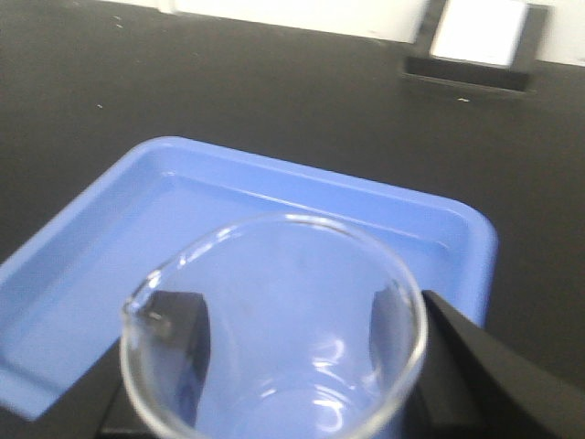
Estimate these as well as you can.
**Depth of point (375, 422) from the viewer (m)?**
0.076 metres

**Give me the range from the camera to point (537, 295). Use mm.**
329 millimetres

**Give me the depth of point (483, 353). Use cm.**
8.2 centimetres

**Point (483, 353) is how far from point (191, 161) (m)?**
0.377 metres

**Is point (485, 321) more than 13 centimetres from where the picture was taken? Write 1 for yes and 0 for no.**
1

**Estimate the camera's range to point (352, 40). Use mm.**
658 millimetres

